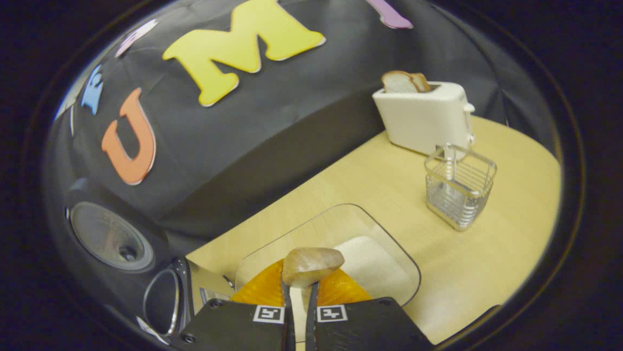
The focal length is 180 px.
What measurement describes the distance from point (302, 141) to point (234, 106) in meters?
0.202

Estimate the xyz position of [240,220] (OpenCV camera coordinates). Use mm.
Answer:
(-244, 170, 561)

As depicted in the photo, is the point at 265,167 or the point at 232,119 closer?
the point at 232,119

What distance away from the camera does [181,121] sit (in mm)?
361

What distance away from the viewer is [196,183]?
44.6cm

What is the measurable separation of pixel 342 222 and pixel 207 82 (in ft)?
1.608

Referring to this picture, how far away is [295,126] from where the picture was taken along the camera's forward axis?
43.2cm

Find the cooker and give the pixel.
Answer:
(164, 302)

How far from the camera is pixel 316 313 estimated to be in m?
0.058

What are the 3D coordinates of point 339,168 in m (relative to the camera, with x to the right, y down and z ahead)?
(0.083, -0.026, 0.513)

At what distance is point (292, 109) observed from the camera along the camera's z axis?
409 mm

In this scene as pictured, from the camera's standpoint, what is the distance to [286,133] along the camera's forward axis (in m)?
0.437

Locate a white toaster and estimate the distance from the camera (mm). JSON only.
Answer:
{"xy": [423, 118], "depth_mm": 303}

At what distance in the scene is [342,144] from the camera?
1.657ft

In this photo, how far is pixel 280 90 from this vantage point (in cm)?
38.1

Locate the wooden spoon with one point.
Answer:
(311, 266)

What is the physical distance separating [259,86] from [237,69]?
0.264 feet

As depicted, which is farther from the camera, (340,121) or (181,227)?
(181,227)

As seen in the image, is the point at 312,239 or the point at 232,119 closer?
the point at 312,239

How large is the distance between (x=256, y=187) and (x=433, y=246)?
47.3cm

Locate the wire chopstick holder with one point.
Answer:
[458, 186]
